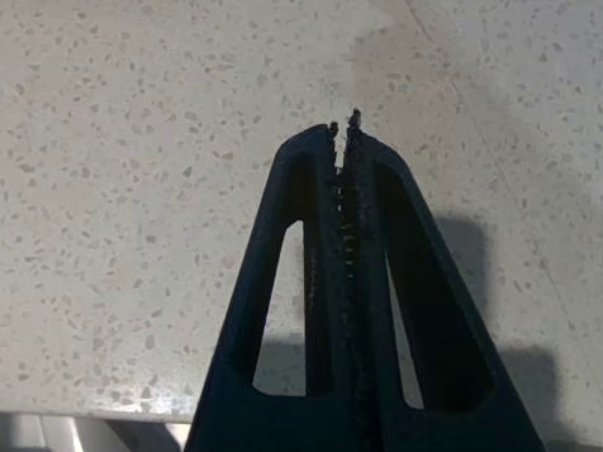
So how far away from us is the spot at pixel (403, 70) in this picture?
Close to 32.9 centimeters.
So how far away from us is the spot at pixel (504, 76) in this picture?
Close to 33.2 centimeters.
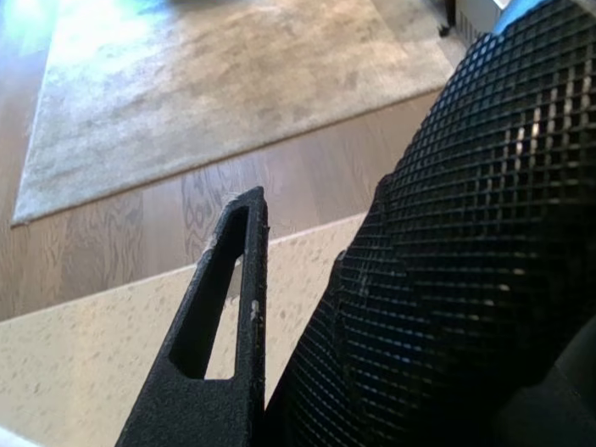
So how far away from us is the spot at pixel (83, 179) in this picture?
Close to 189.2 centimeters.
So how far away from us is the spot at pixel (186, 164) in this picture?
Close to 180.2 centimeters.
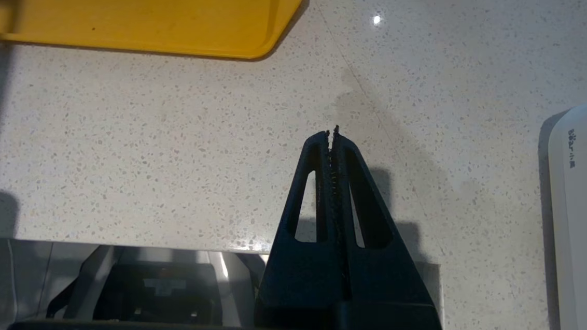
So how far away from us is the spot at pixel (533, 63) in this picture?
Close to 34.2 centimeters.
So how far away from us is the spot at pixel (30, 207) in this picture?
Close to 30.0 centimeters.
